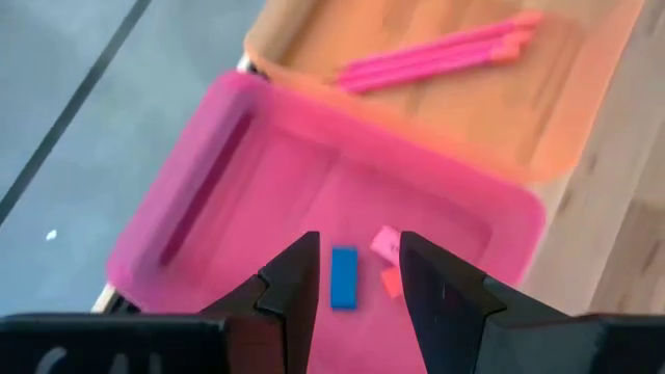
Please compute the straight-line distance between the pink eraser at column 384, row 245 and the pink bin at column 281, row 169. Around 11.5 centimetres.
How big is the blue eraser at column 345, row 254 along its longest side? Around 4.8 centimetres.
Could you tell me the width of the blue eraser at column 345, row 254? Around 2.1 centimetres.
